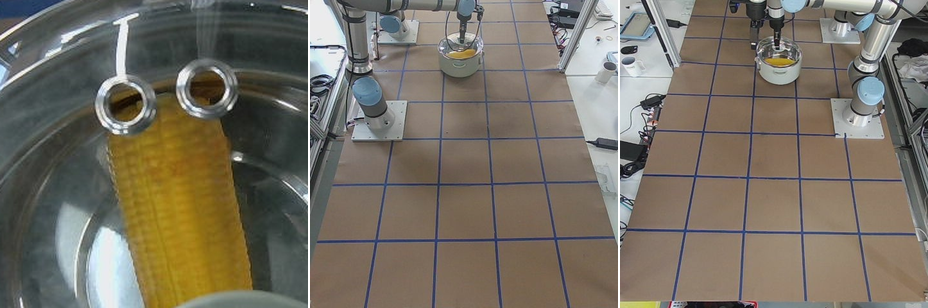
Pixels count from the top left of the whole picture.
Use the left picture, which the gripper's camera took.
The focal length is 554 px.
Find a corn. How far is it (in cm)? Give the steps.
Position in the image: (178, 218)
Edges: (122, 216), (235, 189)
Span in pixels = √((235 - 122)² + (216 - 189)²) = 116 px
True span ≈ 4.8 cm
Distance = focal length · true span / span in pixels = 554 · 4.8 / 116 = 22.9 cm
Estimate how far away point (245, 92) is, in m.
0.225
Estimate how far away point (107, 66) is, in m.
0.179
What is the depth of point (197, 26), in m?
0.179
